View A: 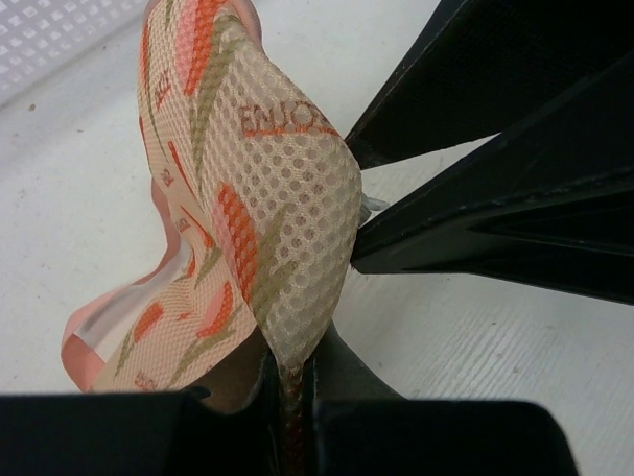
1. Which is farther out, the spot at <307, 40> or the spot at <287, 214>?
the spot at <307, 40>
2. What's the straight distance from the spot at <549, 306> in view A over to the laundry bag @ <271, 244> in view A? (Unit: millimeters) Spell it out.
two hundred twelve millimetres
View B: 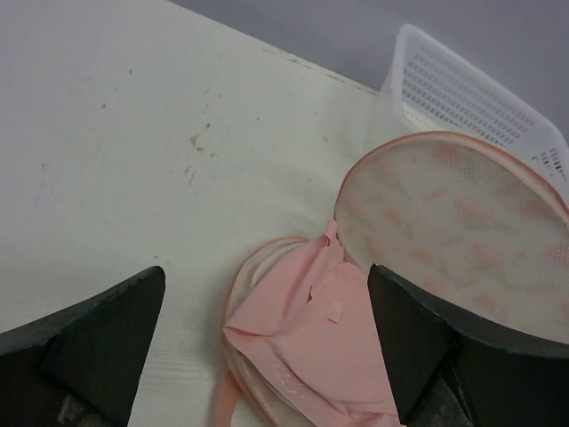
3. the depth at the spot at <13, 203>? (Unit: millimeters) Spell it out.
two hundred sixty-nine millimetres
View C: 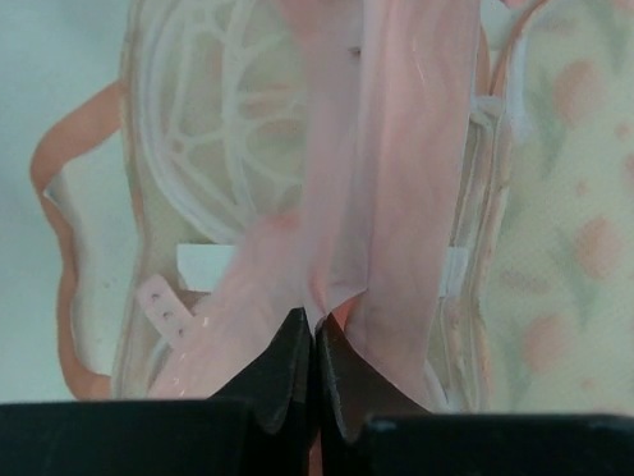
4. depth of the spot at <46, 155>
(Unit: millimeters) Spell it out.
two hundred seventy-three millimetres
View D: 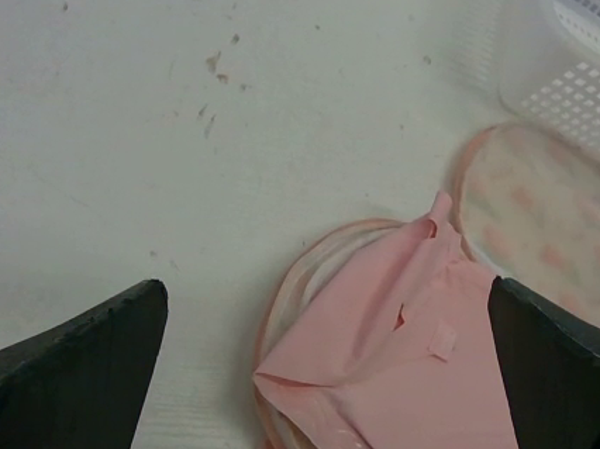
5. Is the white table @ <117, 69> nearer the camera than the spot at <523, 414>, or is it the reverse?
the spot at <523, 414>
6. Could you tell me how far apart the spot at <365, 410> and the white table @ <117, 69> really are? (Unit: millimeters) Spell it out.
two hundred forty-six millimetres
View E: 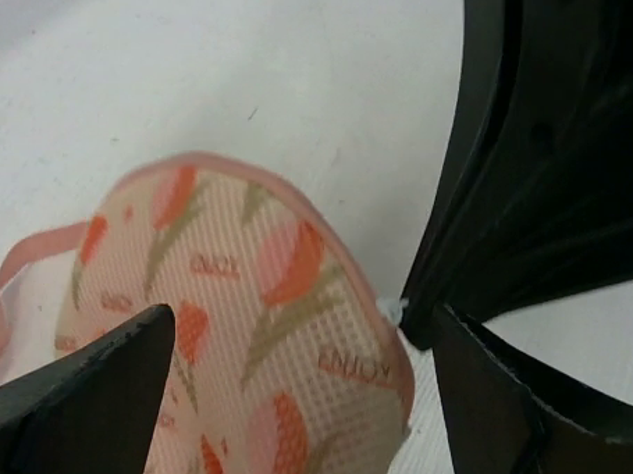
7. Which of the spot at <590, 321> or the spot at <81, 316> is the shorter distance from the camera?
the spot at <81, 316>
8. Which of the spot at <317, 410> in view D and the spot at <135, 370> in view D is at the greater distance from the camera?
the spot at <317, 410> in view D
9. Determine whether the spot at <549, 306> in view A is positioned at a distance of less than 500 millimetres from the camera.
yep
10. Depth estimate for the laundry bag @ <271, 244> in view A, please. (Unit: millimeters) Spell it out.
ninety millimetres
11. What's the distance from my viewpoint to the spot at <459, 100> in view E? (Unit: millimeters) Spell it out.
one hundred thirty-seven millimetres
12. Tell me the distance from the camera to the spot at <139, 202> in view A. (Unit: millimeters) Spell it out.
two hundred eighty millimetres
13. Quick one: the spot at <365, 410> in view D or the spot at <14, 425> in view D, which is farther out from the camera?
the spot at <365, 410> in view D
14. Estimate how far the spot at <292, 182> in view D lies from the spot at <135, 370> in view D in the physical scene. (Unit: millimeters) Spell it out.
two hundred twenty-nine millimetres
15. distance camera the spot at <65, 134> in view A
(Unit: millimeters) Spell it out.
three hundred one millimetres
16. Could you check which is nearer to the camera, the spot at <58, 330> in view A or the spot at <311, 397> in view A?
the spot at <311, 397> in view A
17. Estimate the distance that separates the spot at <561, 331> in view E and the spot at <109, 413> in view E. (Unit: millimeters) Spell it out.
two hundred sixty-seven millimetres
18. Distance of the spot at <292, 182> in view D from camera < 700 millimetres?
yep
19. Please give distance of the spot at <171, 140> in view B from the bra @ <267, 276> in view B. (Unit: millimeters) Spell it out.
one hundred eighty-five millimetres
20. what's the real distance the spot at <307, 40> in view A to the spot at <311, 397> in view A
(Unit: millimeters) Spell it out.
two hundred ninety-three millimetres
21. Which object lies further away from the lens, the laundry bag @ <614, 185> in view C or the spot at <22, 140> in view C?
the spot at <22, 140> in view C
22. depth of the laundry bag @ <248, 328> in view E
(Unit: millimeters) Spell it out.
one hundred seventy-three millimetres
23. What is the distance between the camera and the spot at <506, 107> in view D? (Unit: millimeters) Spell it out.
four hundred fifty-four millimetres
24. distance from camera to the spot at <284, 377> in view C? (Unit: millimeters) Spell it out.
ninety-one millimetres
